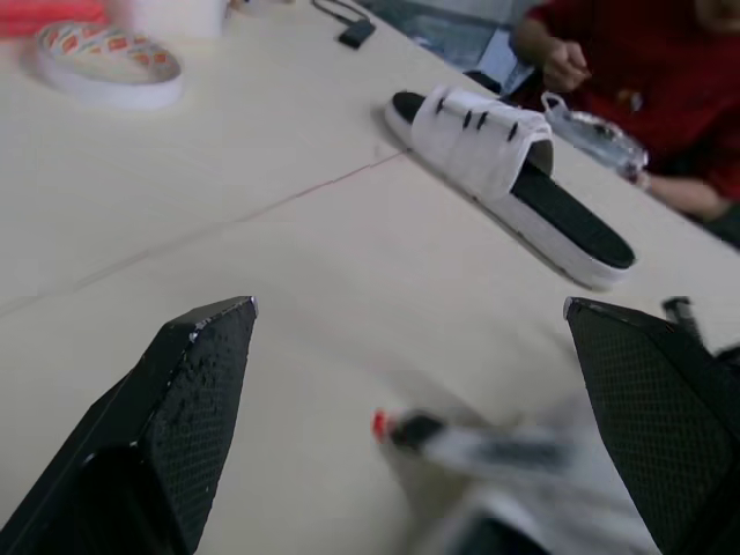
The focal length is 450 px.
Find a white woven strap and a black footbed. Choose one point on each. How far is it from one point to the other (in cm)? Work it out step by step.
White woven strap: at (481, 153), depth ≈ 36.0 cm
Black footbed: at (535, 190), depth ≈ 37.2 cm
Offset in the image plane ≈ 5.5 cm
Depth offset = 37.2 − 36.0 = 1.2 cm
Total distance = √(offset in the image plane² + depth offset²) = √(5.5² + 1.2²) = 5.6 cm
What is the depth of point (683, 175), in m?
0.892
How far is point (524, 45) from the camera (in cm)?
94.0
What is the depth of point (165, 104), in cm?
30.1
